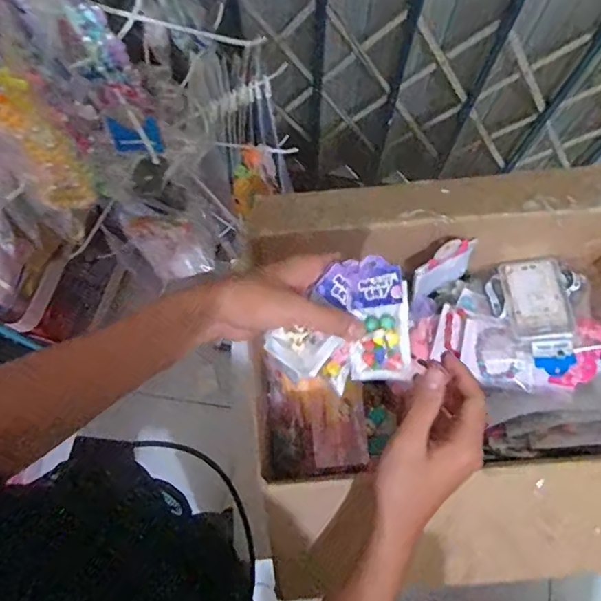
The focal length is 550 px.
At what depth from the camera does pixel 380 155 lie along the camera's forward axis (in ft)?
4.341

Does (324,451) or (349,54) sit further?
(349,54)

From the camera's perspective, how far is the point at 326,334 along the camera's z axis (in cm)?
43.3

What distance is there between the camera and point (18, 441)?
1.324 feet

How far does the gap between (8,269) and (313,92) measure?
70.1 cm

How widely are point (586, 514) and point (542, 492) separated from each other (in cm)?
4.8

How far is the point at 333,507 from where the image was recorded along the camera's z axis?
0.491 m

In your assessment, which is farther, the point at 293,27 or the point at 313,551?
the point at 293,27

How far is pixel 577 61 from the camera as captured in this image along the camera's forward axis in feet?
3.170

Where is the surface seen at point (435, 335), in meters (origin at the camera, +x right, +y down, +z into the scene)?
(0.165, 0.043, 0.669)

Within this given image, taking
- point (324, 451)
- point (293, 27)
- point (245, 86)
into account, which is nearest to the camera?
point (324, 451)

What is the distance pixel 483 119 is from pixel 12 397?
109.1 centimetres

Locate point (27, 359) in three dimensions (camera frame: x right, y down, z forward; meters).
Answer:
(-0.200, 0.044, 0.401)

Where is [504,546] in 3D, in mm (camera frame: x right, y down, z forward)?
(189, 228, 506)

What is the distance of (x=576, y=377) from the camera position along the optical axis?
0.605m

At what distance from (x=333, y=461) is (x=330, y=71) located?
793 millimetres

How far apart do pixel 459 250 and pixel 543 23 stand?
0.655 m

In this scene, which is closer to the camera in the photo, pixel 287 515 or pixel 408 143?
pixel 287 515

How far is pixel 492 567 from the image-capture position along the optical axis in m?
0.512

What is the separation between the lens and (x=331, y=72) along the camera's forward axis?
109.5 centimetres

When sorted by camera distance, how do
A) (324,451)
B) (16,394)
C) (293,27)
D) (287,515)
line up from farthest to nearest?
(293,27), (324,451), (287,515), (16,394)

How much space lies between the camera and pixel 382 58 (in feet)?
3.395

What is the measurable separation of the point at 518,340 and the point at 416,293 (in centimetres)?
12.5
